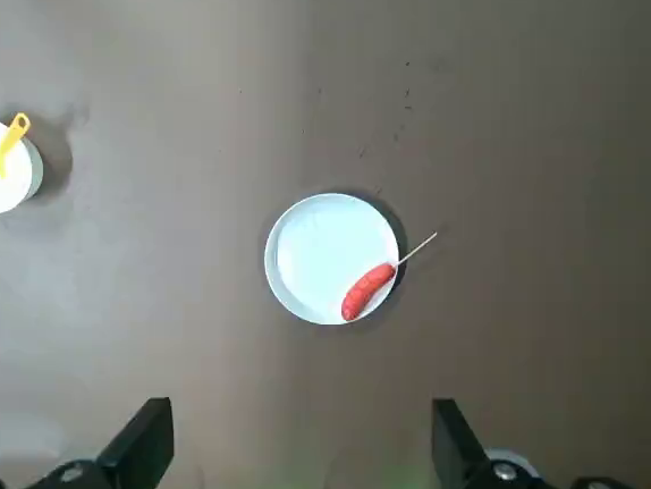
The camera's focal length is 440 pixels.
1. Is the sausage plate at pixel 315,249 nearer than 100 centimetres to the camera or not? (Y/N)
Y
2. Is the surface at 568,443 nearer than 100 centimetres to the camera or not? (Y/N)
Y
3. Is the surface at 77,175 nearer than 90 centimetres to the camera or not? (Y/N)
Y
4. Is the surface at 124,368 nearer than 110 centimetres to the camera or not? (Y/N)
Y
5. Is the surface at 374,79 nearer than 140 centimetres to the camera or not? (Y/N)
Y
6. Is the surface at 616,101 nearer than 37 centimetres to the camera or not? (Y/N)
N
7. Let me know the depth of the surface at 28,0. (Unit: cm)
55.7 centimetres
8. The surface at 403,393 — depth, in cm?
65.7 centimetres
